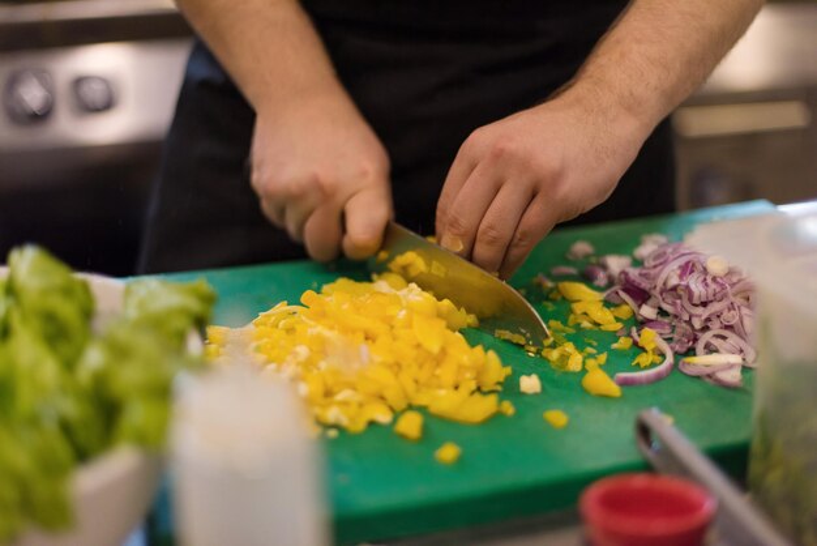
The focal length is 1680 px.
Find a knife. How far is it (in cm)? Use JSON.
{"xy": [465, 286], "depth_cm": 131.3}
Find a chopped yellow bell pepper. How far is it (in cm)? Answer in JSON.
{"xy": [373, 353], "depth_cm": 119.0}
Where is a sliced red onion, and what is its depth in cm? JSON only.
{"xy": [692, 305], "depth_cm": 130.6}
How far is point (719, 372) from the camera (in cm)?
123.2
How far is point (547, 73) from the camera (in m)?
1.551
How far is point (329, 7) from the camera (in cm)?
153.5
